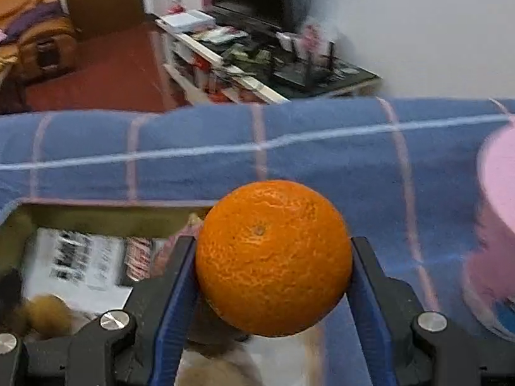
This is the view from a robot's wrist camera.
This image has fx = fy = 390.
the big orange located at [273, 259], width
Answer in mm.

42 millimeters

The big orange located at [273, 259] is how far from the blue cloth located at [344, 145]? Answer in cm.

15.9 centimeters

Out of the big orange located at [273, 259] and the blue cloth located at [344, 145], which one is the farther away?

the blue cloth

